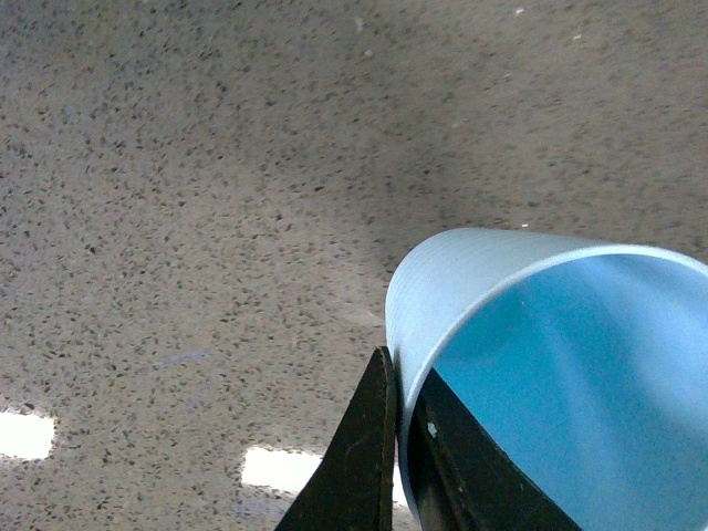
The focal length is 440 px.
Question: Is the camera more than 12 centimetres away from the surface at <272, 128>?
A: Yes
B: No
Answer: A: Yes

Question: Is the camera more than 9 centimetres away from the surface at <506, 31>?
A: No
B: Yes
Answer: B: Yes

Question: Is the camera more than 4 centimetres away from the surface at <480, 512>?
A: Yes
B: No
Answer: A: Yes

